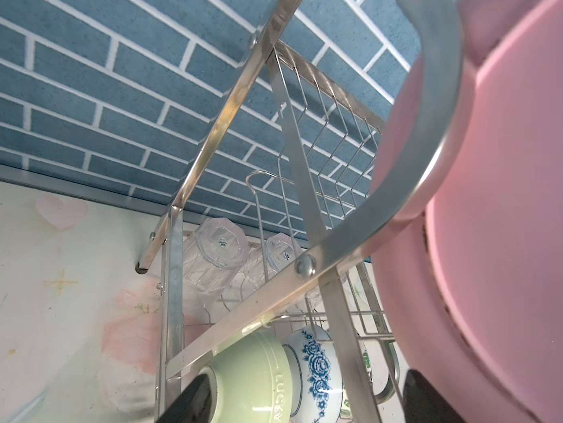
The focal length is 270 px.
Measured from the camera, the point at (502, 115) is 7.1 centimeters away.
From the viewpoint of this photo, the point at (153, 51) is 31.4 centimeters away.
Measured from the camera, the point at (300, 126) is 41.5 centimeters away.
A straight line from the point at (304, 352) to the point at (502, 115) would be 31.3 centimeters long.
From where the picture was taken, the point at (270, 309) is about 12.8 centimeters away.
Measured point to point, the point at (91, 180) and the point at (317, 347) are 39.9 centimeters apart.
